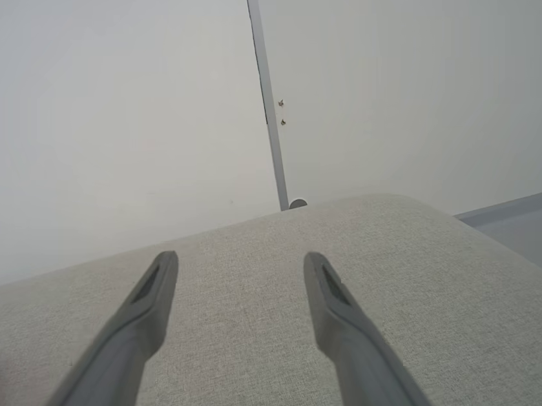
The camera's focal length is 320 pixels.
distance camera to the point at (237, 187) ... 63.8 centimetres
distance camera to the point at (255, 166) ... 63.1 centimetres
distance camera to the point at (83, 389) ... 6.0 centimetres
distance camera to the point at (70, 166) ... 53.5 centimetres
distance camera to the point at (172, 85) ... 53.3 centimetres
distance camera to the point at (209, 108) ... 56.5 centimetres
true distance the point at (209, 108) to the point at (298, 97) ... 19.2 centimetres
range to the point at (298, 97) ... 65.5 centimetres
